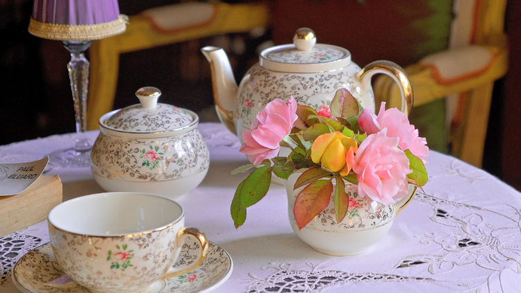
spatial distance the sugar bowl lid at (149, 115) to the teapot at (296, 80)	158 millimetres.
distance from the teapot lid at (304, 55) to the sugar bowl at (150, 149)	200 millimetres.
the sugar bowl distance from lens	769 millimetres.
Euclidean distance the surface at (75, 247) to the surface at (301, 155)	201 millimetres.
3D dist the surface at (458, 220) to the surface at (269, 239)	185 millimetres.
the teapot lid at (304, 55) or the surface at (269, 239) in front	The surface at (269, 239).
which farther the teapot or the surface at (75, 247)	The teapot.
